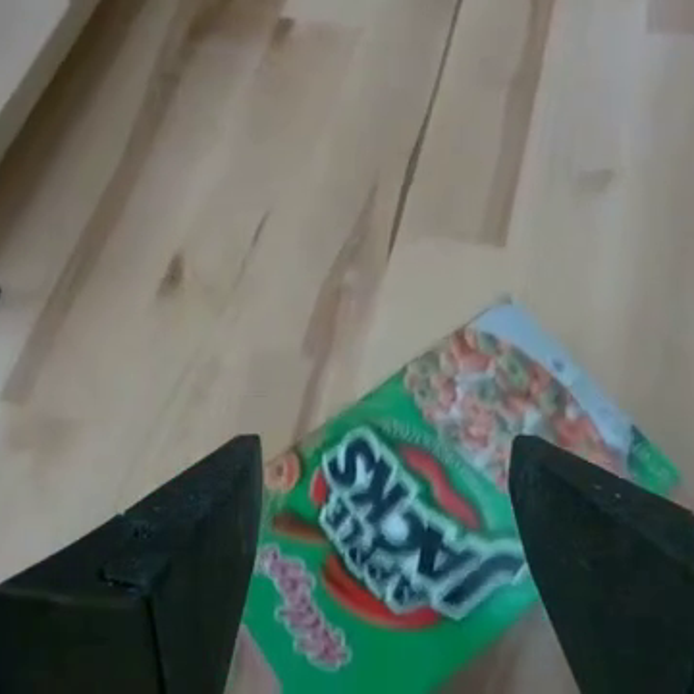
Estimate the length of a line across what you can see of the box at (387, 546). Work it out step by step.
True span ≈ 11.6 cm
Endpoints: (257, 647), (597, 386)
Span in pixels = √((597 - 257)² + (647 - 386)²) = 429 px
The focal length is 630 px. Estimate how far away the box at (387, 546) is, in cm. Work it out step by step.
Depth = focal length × true span / span in pixels = 630 × 11.6 / 429 = 17.0 cm
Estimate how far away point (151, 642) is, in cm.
6.0
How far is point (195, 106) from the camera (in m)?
0.296
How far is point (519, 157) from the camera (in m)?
0.269
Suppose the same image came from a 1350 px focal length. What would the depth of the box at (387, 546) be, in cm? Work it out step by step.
Depth = focal length × true span / span in pixels = 1350 × 11.6 / 429 = 36.5 cm
